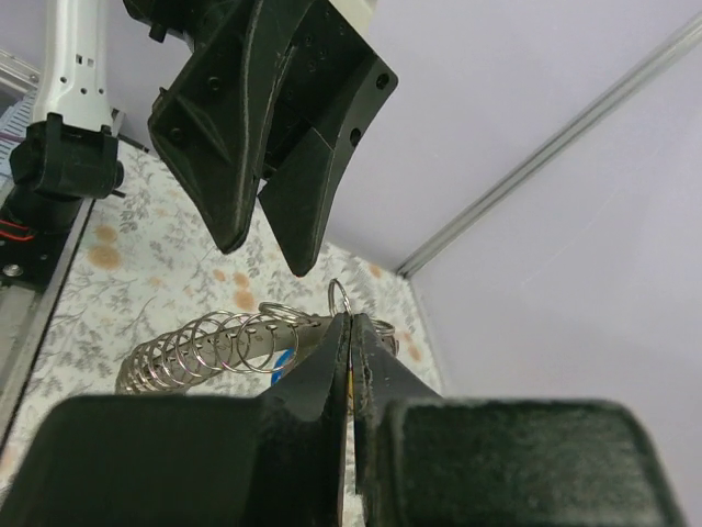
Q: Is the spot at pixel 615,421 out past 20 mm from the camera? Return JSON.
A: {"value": true}
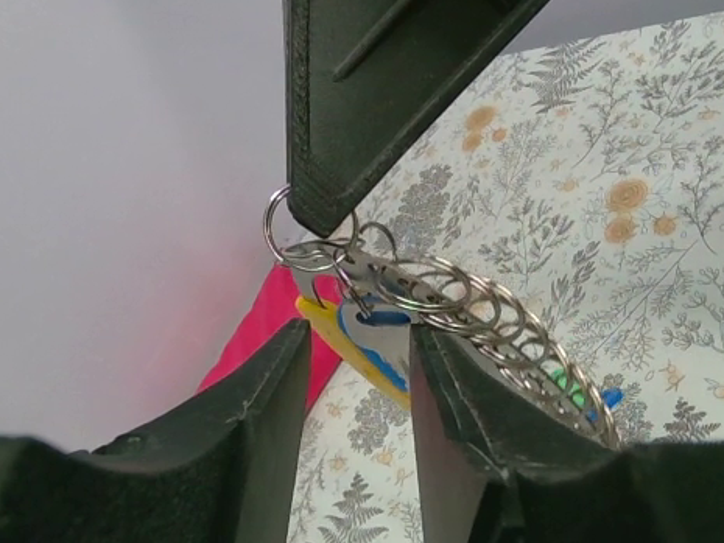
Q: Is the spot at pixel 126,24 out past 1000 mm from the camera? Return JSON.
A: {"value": false}
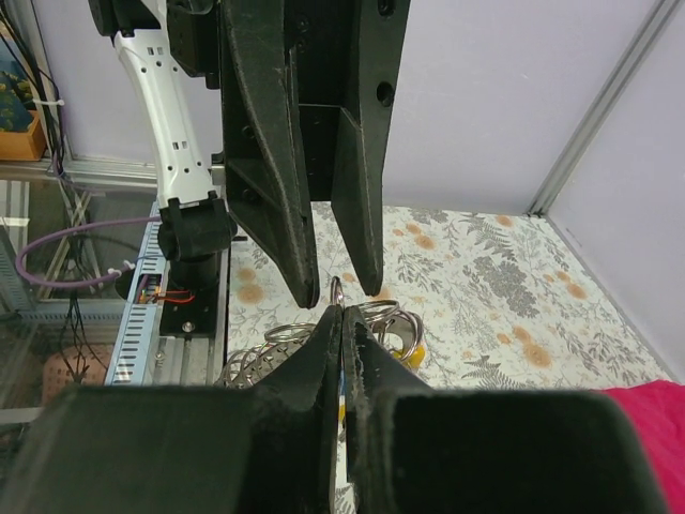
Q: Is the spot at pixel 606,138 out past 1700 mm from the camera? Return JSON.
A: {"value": false}
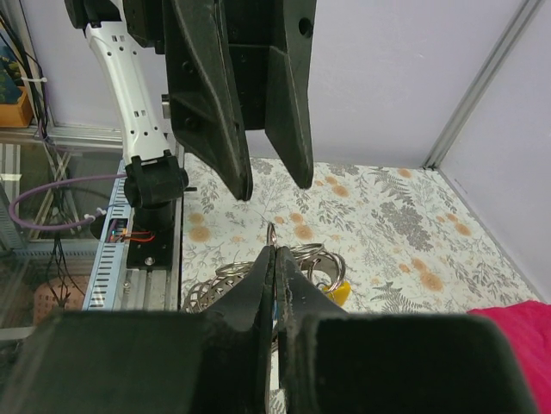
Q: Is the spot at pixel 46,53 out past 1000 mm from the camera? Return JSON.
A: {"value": false}
